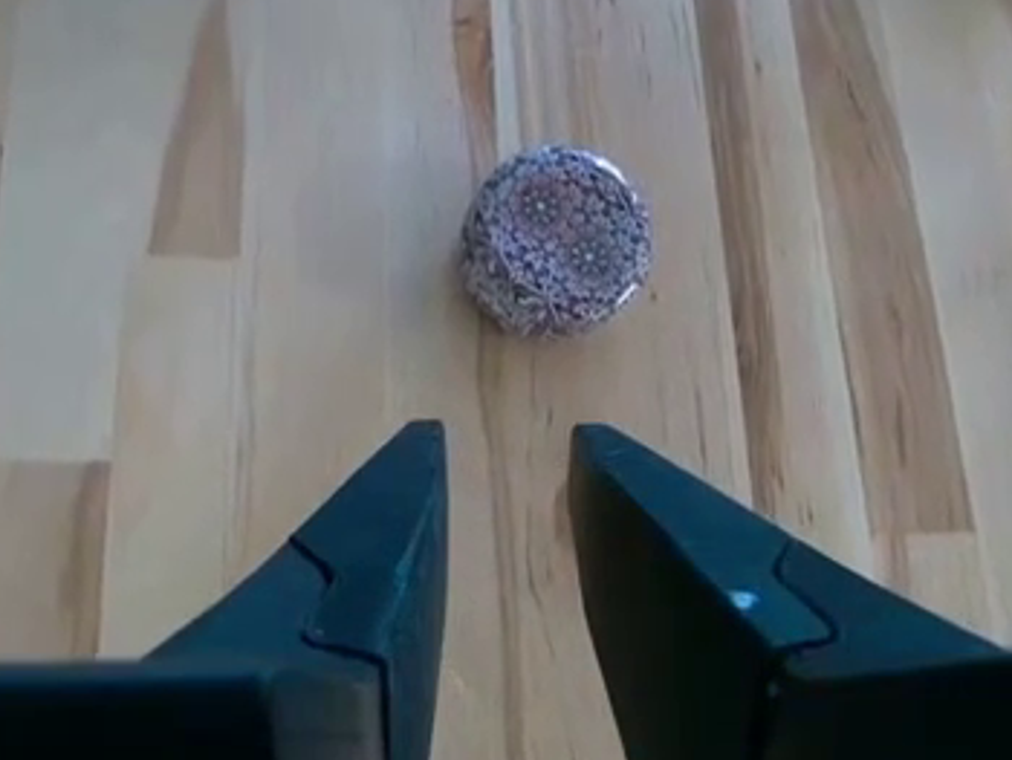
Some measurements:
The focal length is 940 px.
the round holder at (553, 232), width
A: 12.2 cm
B: 6.2 cm
B
How far does the round holder at (553, 232) lie from the point of view of this shot?
A: 21.6 cm
B: 30.8 cm
B
